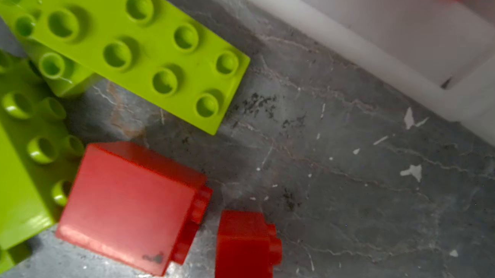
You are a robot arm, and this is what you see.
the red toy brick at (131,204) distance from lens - 87 millimetres
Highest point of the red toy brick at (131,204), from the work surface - 31 millimetres
